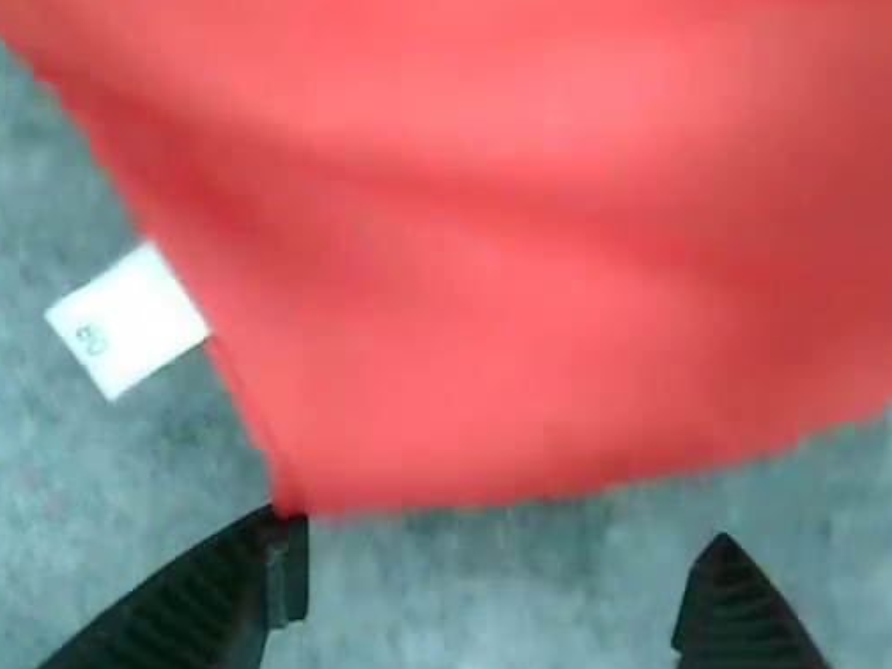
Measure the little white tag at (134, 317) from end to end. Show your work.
Actual size: about 2.2 cm
Edges: (76, 358), (181, 286)
Size in pixels = sqrt((181 - 76)^2 + (358 - 286)^2) = 127 px
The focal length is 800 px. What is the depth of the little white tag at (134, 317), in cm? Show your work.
Distance = focal length * actual size / size in pixels = 800 * 2.2 / 127 = 13.9 cm
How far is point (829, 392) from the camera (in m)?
0.14
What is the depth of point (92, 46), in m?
0.12
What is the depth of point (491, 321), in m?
0.14
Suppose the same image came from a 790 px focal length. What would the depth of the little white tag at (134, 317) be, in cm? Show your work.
Distance = focal length * actual size / size in pixels = 790 * 2.2 / 127 = 13.7 cm
